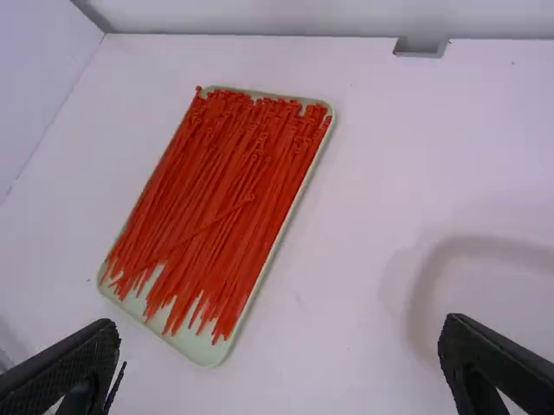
- Is pixel 399,348 less than 29 inches from the camera?
A: Yes
B: No
- A
- Is pixel 150,364 less than 12 inches from the camera?
A: Yes
B: No
- B
- Is pixel 222,389 less than 30 inches from the camera?
A: Yes
B: No
- A
